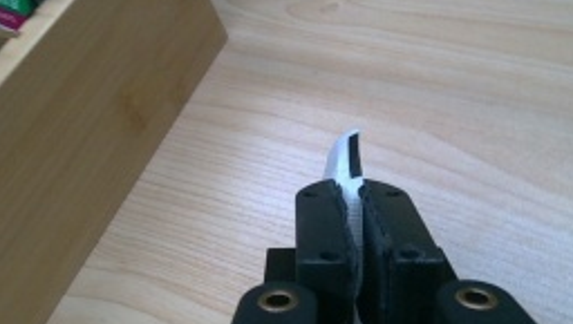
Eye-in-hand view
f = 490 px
Which is nearer to the camera, would you say: the point at (330, 208) or the point at (354, 16)? -> That would be the point at (330, 208).
Which is at less depth: the point at (341, 119) or the point at (549, 164)? -> The point at (549, 164) is nearer.
What distance is there between the point at (330, 208) and the point at (549, 164)? Roughly is fine. -> Roughly 120 millimeters.
How far does the point at (477, 206) lie from the point of view of this shot? Roughly is fine. -> Roughly 172 millimeters from the viewpoint.
The point at (211, 41) further away than the point at (110, 103)? True or false? -> true
Give me the direct distance from the point at (211, 41) to the point at (354, 16). Roughly is fine. -> It comes to 72 millimeters.
I'd like to know the distance between the point at (341, 119) and the point at (110, 103). Roughly is fine. -> Around 94 millimeters.
